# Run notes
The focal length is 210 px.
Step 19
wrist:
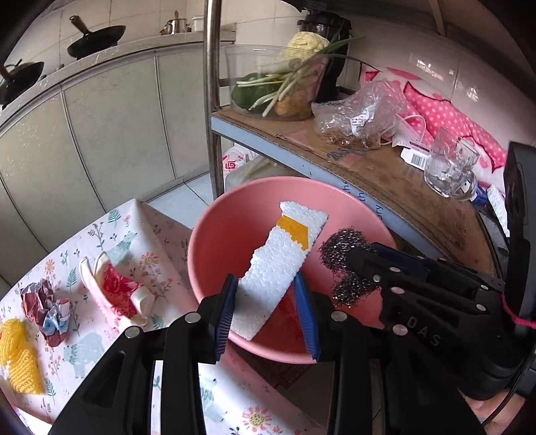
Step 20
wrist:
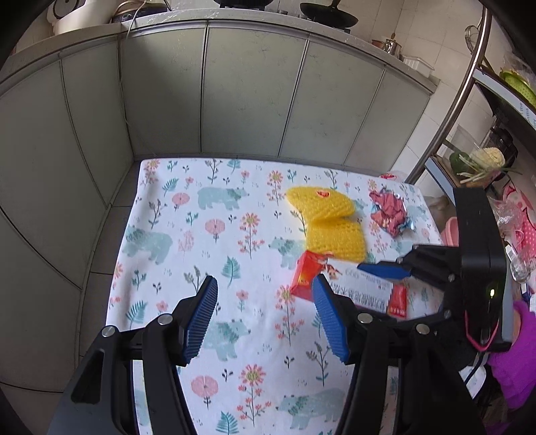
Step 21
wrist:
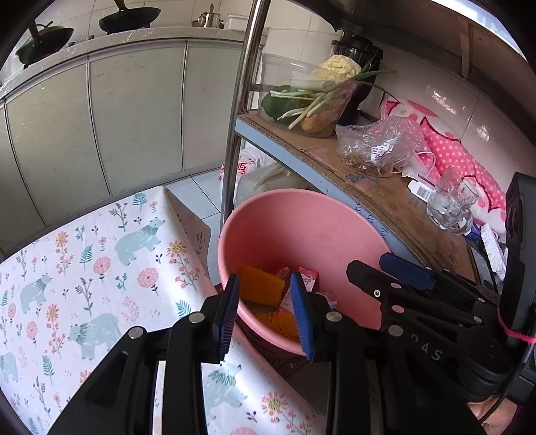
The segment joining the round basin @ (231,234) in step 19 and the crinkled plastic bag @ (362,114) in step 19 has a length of 9.7 in.
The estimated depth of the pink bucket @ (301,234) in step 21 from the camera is 13.6 in.
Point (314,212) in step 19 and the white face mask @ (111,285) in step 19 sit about 7.0 in from each other.
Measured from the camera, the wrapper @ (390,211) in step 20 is 10.0 in away.
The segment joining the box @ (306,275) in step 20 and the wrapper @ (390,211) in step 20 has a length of 6.6 in.
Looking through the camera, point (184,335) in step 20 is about 2.7 in away.
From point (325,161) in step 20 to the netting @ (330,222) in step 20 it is 38.3 in.
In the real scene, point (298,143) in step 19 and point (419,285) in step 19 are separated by 10.8 in, point to point.
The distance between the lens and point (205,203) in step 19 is 37.9 in.
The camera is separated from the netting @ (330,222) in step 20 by 9.6 in.
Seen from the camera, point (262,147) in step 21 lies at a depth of 16.5 in.
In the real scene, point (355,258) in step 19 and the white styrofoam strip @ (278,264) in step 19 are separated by 2.6 in, point to point.
